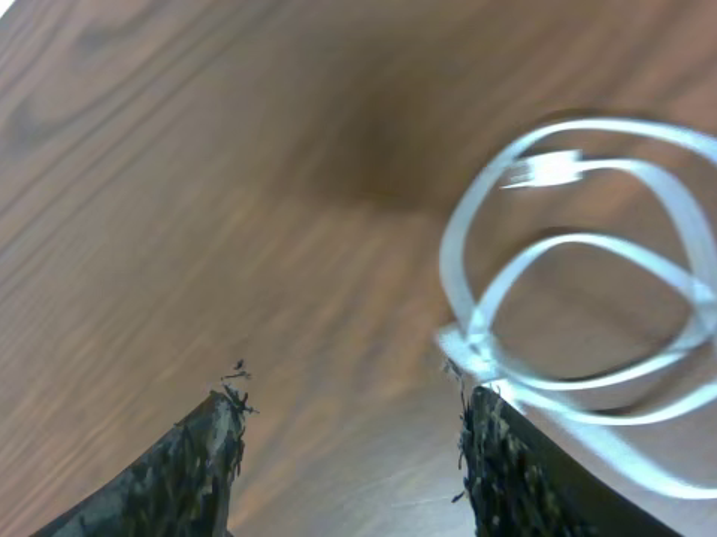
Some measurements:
Please verify whether the lens is less than 60cm from the spot at pixel (0, 194). Reply YES or NO.
=> YES
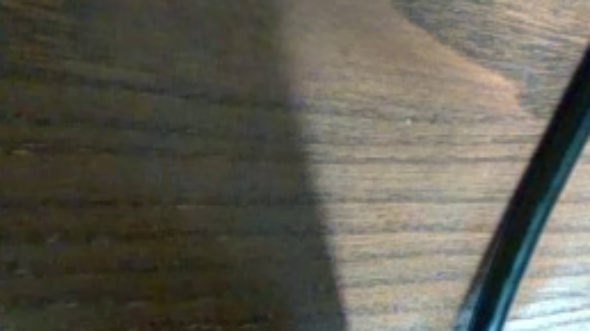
Please verify whether the lens is less than 4.8cm from the spot at pixel (543, 92). Reply YES or NO.
=> NO
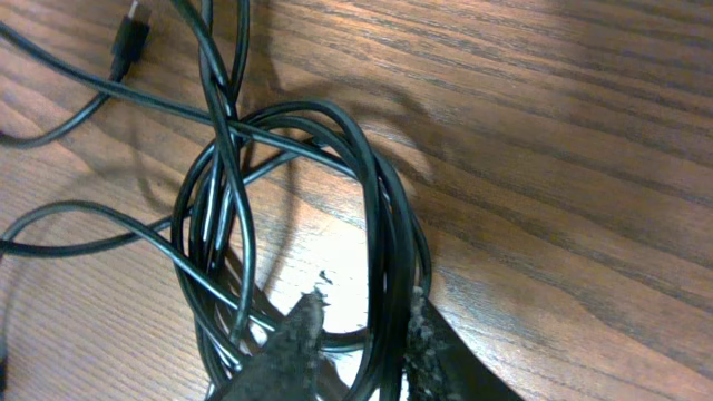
Please verify whether the lens is less than 6cm from the plug at (132, 40). Reply YES or NO.
=> NO
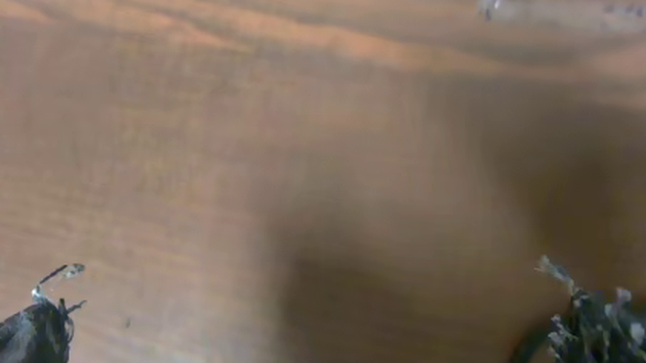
Please verify whether the lens is less than 46cm from the spot at pixel (238, 251). Reply YES or NO.
=> YES
